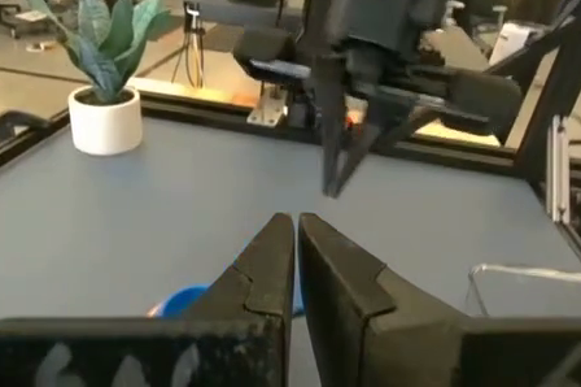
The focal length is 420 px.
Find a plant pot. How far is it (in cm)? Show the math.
Pixel: (105, 125)
Opposite edges: (70, 121), (140, 121)
Size in pixels = 140 − 70 = 70 px
Real size ≈ 9.7 cm
Distance from the camera = focal length × real size / size in pixels = 420 × 9.7 / 70 = 58.2 cm
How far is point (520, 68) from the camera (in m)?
0.59
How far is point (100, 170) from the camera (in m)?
0.58
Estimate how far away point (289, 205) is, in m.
0.54
